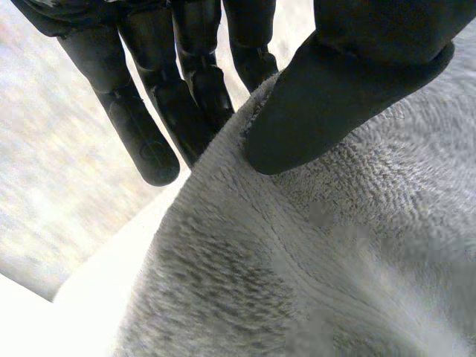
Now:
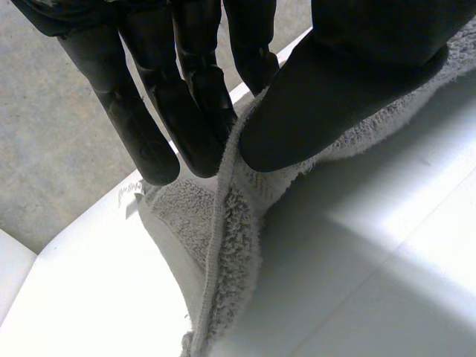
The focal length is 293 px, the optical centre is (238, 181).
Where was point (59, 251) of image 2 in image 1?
[77, 304]
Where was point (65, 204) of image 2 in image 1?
[75, 254]
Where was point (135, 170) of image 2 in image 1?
[140, 219]
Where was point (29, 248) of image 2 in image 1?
[41, 296]
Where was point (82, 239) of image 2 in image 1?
[101, 294]
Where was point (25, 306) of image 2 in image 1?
out of view
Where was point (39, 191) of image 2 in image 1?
[51, 244]
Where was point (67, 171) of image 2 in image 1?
[77, 224]
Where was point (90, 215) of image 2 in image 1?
[102, 265]
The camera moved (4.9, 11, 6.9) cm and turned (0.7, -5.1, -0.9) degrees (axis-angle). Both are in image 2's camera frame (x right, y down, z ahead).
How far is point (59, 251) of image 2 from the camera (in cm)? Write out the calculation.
In image 1: (77, 304)
Lens distortion: small
Corrected for the turn = (77, 304) rotated by (-0.7, 5.1, 0.9) degrees = (107, 301)
Shift in y = 301 − 251 = 50 px
Pixels from centre = 301 − 181 = 120 px
Depth = (focal length × move down − pixels from centre × move ahead) / shift = (293 × 11 − 120 × 6.9) / 50 = (3223 − 828) / 50 = 2395 / 50 = 47.9 cm
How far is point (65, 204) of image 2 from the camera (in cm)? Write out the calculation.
In image 1: (75, 254)
Lens distortion: small
Corrected for the turn = (75, 254) rotated by (-0.7, 5.1, 0.9) degrees = (106, 252)
Shift in y = 252 − 204 = 48 px
Pixels from centre = 252 − 181 = 71 px
Depth = (focal length × move down − pixels from centre × move ahead) / shift = (293 × 11 − 71 × 6.9) / 48 = (3223 − 489.9) / 48 = 2733.1 / 48 = 56.9 cm
